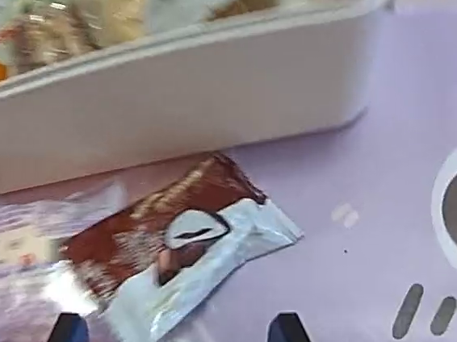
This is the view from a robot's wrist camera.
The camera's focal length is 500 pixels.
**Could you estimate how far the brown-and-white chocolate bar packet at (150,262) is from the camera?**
Maybe 18 cm.

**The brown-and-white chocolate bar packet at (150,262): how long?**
8 cm or so.

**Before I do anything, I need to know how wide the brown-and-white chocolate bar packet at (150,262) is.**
Probably around 4 cm.

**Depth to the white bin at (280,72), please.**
It's 15 cm away.

